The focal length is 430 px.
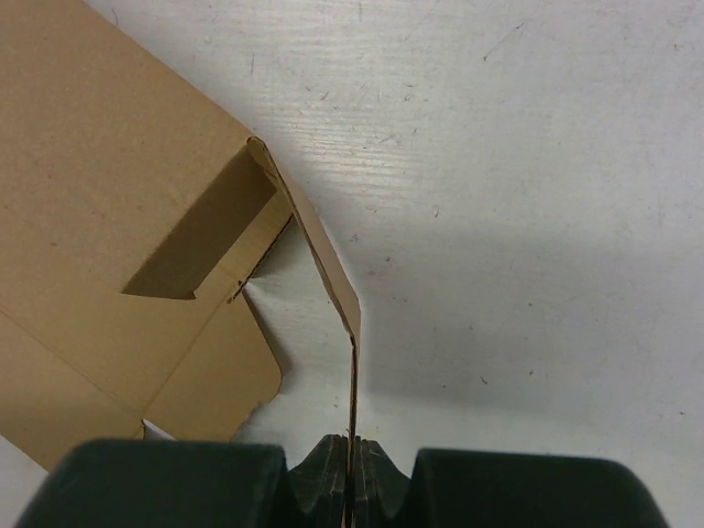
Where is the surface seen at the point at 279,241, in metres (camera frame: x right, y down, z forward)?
(-0.031, -0.009, 0.195)

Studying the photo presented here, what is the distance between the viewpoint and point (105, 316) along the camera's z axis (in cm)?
20.0

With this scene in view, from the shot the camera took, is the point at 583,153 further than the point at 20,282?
No

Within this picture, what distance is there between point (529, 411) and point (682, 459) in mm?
68

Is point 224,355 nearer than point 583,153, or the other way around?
point 583,153

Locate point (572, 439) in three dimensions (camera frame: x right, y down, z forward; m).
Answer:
(0.099, 0.079, 0.190)

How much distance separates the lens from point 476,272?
0.19 m

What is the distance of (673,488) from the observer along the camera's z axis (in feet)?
0.62

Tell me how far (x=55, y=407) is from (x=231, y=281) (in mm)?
104

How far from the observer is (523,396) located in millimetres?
191

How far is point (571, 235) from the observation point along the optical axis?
0.594 ft

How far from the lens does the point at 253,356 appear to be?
0.20 metres

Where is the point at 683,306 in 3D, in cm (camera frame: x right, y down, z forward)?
(14.0, 1.8, 17.9)

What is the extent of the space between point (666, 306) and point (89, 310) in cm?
25.5

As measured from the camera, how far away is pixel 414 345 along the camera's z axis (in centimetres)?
19.3

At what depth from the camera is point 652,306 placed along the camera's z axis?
18.0cm

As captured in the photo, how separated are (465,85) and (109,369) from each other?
0.20 meters

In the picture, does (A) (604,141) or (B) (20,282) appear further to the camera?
(B) (20,282)

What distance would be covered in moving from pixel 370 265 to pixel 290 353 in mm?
55

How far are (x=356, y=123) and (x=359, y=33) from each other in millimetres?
37

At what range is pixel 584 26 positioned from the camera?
0.17 meters
